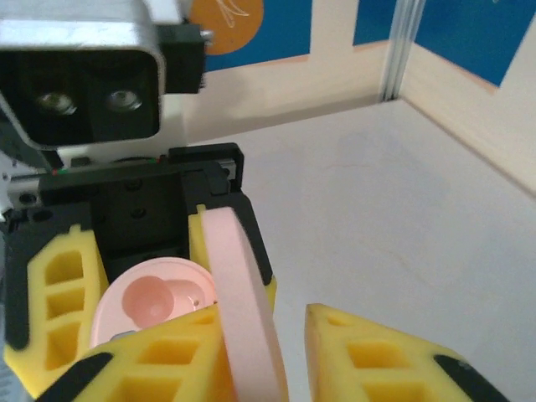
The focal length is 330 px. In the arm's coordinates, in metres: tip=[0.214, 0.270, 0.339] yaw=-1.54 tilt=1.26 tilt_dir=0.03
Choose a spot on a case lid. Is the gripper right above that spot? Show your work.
Case lid: at (244, 311)
Spot straight below the gripper: (271, 319)
Gap right in the image ≈ -0.004 m
Gap up in the image ≈ -0.013 m (measured parallel to the ground, though from here the point appears above the landing spot)
Image right, in the arm's axes = (cos(yaw), sin(yaw)) = (cos(-1.54), sin(-1.54)) = (0.031, -1.000)
Image up, in the arm's axes = (-sin(yaw), cos(yaw)) = (1.000, 0.031)
Move = gap right × image right + gap up × image up = -0.004 × (0.031, -1.000) + (-0.013) × (1.000, 0.031) = (-0.013, 0.004) m
New position = tip + move = (0.214, 0.270) + (-0.013, 0.004) = (0.201, 0.274) m
Distance to move = √((-0.013)² + 0.004²) = 0.014 m
Lined up (within 0.02 m)? 0.014 < 0.02, so yes
